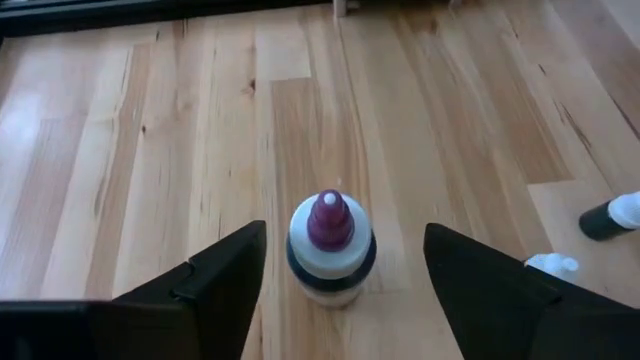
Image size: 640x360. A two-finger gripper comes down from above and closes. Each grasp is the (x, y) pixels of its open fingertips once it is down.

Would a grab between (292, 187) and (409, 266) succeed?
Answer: Yes

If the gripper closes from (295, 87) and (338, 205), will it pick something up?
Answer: No

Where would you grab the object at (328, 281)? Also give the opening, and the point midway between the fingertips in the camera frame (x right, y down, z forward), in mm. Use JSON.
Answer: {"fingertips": [[258, 254], [398, 245]], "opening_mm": 55, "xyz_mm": [2, 26, 126]}

